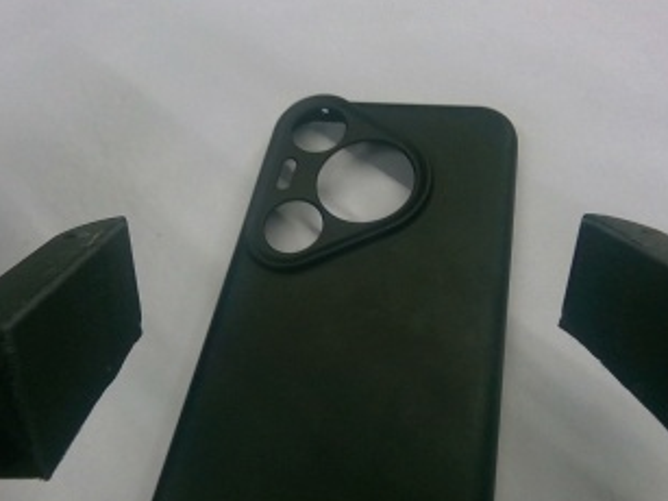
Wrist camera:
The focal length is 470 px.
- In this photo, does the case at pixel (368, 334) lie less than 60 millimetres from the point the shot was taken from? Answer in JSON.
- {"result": false}
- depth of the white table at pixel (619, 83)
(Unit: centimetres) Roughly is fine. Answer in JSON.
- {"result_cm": 15}
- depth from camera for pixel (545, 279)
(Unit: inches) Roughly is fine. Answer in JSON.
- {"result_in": 5}
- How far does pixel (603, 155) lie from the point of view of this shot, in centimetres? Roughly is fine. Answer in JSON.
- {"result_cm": 14}
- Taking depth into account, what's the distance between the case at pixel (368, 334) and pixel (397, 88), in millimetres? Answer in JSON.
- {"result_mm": 94}
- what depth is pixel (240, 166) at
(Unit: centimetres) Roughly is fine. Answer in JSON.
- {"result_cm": 16}
